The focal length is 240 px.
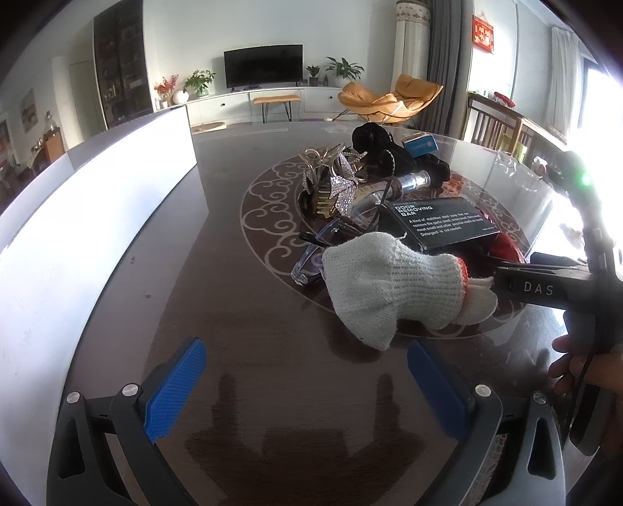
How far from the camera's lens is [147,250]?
186 mm

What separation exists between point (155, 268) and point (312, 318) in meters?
0.13

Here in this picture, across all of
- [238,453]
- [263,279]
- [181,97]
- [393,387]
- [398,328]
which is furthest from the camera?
[181,97]

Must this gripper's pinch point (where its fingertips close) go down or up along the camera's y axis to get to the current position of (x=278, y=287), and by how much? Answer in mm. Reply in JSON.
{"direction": "up", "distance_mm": 23}

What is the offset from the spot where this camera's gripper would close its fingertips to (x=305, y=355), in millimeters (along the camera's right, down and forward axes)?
(0, 15, 1)

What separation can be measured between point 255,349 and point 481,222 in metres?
0.20

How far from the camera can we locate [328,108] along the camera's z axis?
222.1 cm

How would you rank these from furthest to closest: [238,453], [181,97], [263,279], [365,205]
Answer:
[181,97], [365,205], [263,279], [238,453]

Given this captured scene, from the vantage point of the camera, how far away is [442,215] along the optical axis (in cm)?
16.4

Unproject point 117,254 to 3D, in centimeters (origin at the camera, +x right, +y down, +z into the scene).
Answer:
(-17.3, -1.4, 17.0)

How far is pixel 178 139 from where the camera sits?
0.24m

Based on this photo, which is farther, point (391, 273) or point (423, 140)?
point (423, 140)

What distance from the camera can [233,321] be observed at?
144 mm

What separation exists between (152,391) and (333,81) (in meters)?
3.01

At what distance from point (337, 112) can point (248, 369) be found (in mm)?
2818

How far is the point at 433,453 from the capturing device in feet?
0.30

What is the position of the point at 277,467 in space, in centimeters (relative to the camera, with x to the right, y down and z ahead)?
(-1.4, 9.9, 8.9)

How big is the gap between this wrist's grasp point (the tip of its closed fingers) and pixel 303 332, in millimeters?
11

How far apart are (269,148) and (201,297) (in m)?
0.30

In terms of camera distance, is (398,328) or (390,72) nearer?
(398,328)

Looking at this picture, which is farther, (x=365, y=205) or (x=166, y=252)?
(x=365, y=205)

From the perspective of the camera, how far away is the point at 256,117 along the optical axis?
2.23 meters

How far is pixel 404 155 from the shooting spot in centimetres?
23.9

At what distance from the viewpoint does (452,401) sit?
2.41 inches

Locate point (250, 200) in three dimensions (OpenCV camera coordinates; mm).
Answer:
(-58, -72, 238)

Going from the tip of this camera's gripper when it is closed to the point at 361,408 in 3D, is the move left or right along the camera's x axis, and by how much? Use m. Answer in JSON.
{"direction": "right", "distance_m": 0.030}

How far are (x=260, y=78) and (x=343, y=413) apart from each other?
294.5 cm
